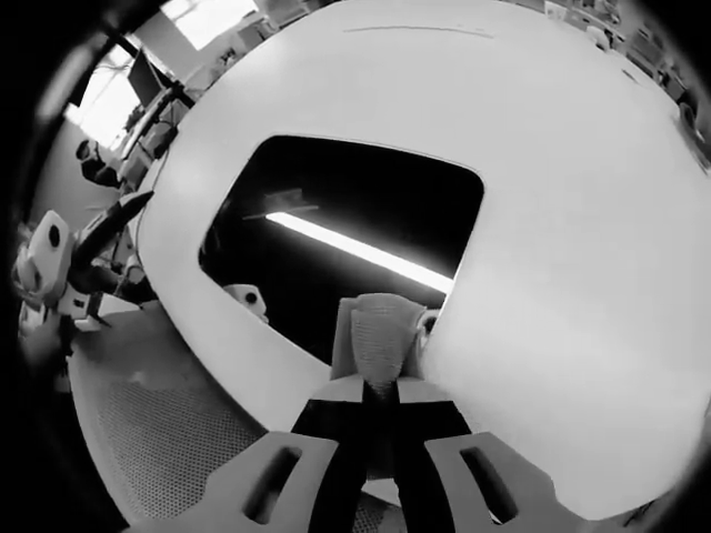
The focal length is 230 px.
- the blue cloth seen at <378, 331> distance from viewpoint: 0.105 meters
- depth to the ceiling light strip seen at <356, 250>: 0.152 meters
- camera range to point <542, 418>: 0.100 meters
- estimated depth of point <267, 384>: 0.152 meters
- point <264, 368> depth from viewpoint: 0.156 meters
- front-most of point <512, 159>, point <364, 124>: point <512, 159>
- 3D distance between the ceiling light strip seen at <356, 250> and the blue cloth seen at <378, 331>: 0.064 meters
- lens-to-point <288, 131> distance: 0.213 meters
